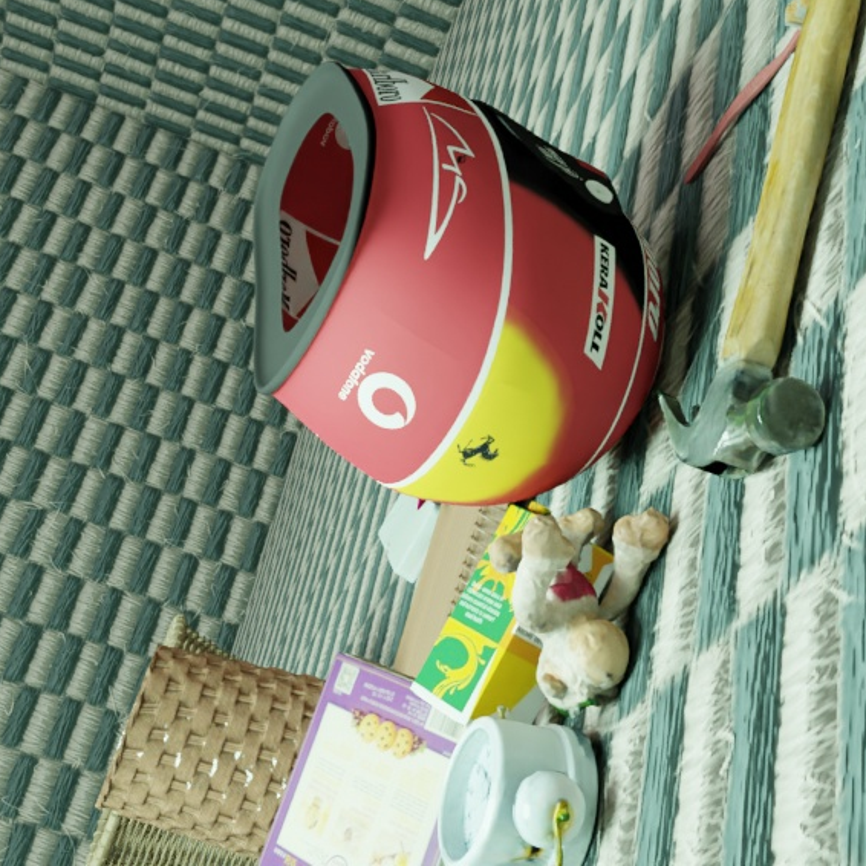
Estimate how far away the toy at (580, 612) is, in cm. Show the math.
Edge pixels: (579, 510), (579, 710)
True size ≈ 9.9 cm
Size in pixels = 710 - 510 = 200 px
Focal length ≈ 1400 px
Distance from the camera = focal length * true size / size in pixels = 1400 * 9.9 / 200 = 69.3 cm
